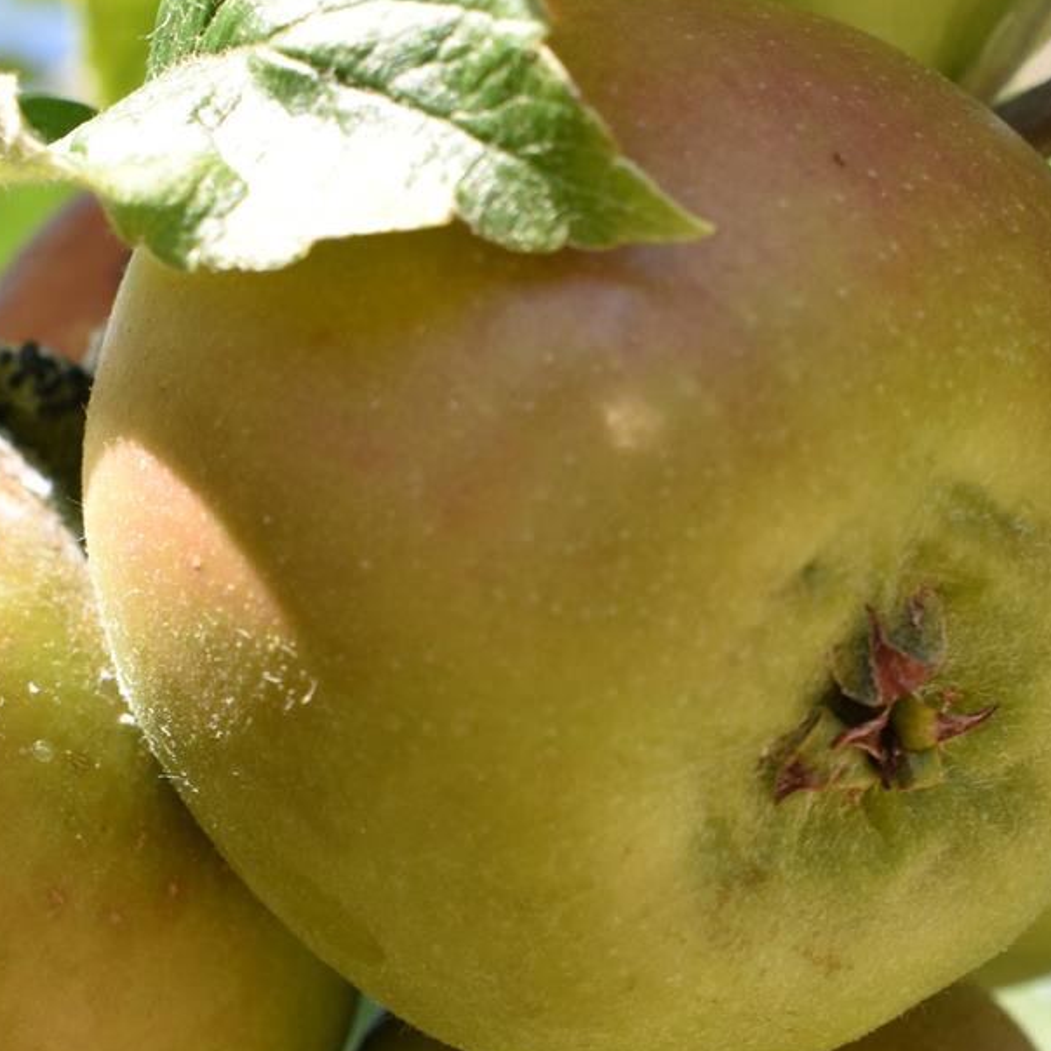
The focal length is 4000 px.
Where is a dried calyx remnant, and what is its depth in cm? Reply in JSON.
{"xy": [879, 712], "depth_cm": 27.8}
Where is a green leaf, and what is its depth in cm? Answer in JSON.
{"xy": [322, 58], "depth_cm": 25.9}
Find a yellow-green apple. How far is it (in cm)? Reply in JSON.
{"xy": [660, 561], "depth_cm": 26.2}
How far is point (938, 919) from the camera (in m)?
0.290
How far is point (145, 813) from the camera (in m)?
0.300
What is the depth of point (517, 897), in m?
0.270
